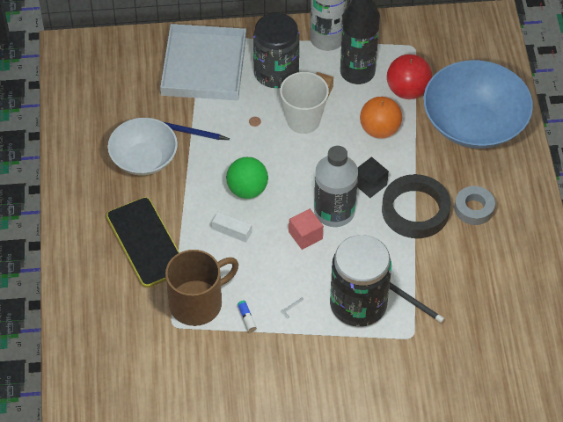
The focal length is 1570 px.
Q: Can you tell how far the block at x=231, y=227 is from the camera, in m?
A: approximately 2.45 m
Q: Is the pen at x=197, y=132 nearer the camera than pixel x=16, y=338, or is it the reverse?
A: the pen at x=197, y=132
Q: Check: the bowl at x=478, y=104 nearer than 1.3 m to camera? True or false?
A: false
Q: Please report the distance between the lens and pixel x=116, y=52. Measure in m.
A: approximately 2.68 m
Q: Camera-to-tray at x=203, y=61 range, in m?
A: approximately 2.67 m
